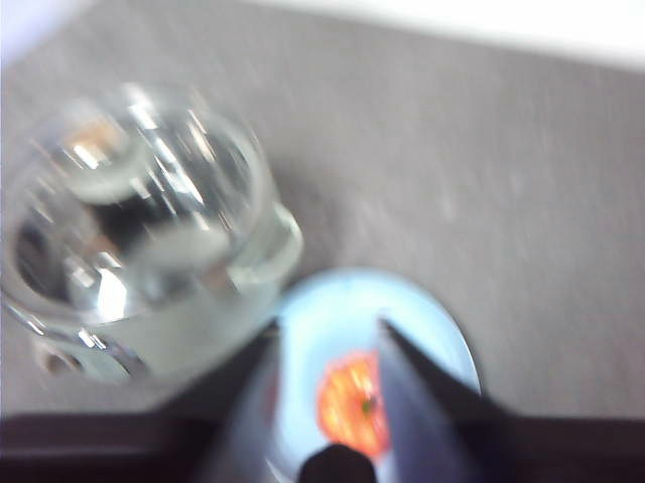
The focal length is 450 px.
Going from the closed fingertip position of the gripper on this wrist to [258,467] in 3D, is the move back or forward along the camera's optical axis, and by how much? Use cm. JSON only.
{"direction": "back", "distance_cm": 3.4}

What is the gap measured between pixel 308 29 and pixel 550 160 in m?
0.44

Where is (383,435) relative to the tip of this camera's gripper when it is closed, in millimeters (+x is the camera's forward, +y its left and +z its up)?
(197, -38, -116)

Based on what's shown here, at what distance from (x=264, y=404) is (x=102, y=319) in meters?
0.27

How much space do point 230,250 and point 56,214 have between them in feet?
0.60

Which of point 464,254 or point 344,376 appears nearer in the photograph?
point 344,376

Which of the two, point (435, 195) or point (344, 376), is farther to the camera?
point (435, 195)

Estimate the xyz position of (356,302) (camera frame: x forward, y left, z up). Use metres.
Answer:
(0.448, -0.025, -0.062)

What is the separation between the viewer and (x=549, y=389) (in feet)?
1.29

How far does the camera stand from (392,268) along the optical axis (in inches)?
18.77

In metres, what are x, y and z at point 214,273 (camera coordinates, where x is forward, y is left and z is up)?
(0.337, 0.086, -0.025)

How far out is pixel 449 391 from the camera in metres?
0.09

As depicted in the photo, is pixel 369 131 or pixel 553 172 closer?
pixel 553 172

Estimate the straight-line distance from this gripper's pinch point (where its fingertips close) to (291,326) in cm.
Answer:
31.3

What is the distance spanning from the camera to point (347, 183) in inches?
21.74

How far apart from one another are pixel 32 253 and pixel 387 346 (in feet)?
1.24

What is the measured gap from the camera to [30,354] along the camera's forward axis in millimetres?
453

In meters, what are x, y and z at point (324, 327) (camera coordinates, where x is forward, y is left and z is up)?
(0.441, 0.007, -0.085)

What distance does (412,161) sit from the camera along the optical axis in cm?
56.5

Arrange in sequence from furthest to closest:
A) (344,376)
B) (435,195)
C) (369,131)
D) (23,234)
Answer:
(369,131) → (435,195) → (23,234) → (344,376)

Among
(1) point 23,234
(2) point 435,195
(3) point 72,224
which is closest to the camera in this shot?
(1) point 23,234

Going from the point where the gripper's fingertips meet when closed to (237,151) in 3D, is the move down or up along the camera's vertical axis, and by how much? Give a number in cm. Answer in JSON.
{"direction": "up", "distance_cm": 10.8}

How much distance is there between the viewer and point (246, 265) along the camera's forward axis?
355 mm

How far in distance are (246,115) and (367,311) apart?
352 millimetres

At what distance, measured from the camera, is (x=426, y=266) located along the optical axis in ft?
1.56

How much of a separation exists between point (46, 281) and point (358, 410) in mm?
273

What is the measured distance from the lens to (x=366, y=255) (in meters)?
0.49
